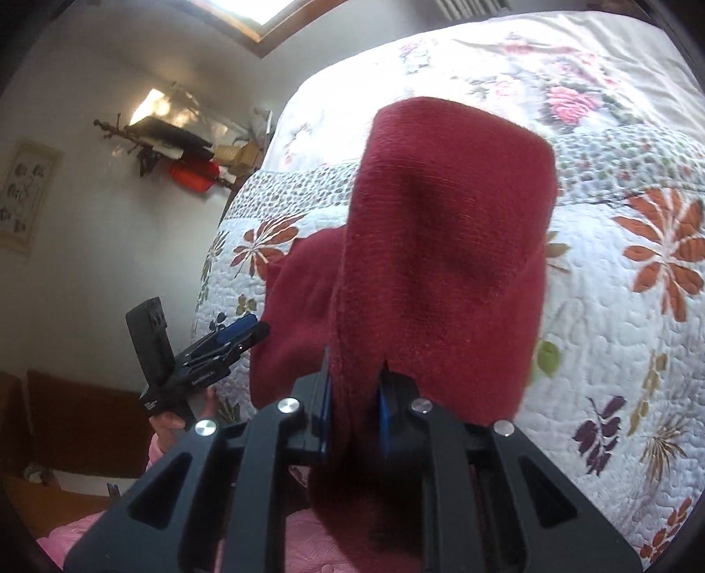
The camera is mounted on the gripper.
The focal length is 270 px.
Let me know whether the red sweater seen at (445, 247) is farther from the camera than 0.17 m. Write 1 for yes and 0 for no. 0
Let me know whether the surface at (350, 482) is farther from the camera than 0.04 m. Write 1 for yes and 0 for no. 1
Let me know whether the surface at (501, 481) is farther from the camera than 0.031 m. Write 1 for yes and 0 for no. 1
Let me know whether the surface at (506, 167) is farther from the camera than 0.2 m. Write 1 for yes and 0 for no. 0
